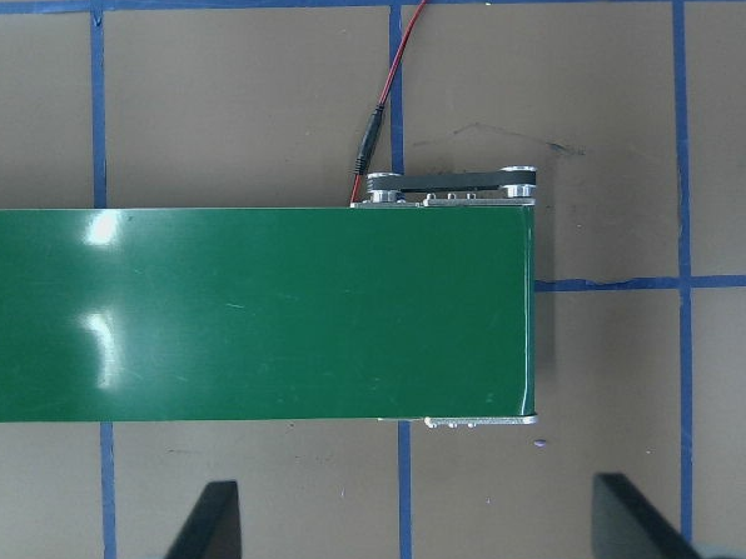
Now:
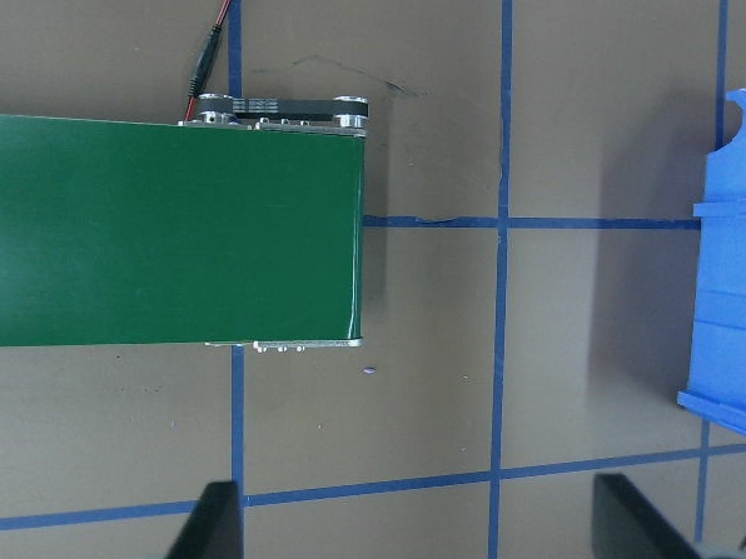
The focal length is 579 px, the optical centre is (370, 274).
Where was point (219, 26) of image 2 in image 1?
[382, 105]
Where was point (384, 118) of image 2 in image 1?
[549, 179]
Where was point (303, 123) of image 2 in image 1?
[470, 196]
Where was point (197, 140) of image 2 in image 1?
[366, 220]
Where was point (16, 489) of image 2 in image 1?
hidden
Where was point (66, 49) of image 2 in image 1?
[246, 140]
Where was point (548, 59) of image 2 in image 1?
[730, 102]
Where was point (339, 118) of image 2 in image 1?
[507, 188]
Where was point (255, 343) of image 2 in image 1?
[427, 419]
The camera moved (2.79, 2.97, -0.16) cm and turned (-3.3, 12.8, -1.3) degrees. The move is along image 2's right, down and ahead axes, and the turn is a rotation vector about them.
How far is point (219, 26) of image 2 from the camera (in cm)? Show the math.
In image 1: (382, 105)
Lens distortion: small
Without the rotation = (382, 105) rotated by (3.3, -12.8, 1.3) degrees = (254, 63)
Shift in y = 63 - 26 = 37 px
Pixels from centre = 63 - 274 = -211 px
Depth = (focal length · move down - pixels from centre · move ahead) / shift = (579 · 2.97 - (-211) · (-0.16)) / 37 = (1719.63 - 33.76) / 37 = 1685.87 / 37 = 45.6 cm
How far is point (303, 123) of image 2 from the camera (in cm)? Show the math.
In image 1: (470, 196)
Lens distortion: small
Without the rotation = (470, 196) rotated by (3.3, -12.8, 1.3) degrees = (342, 164)
Shift in y = 164 - 123 = 41 px
Pixels from centre = 164 - 274 = -110 px
Depth = (focal length · move down - pixels from centre · move ahead) / shift = (579 · 2.97 - (-110) · (-0.16)) / 41 = (1719.63 - 17.6) / 41 = 1702.03 / 41 = 41.5 cm
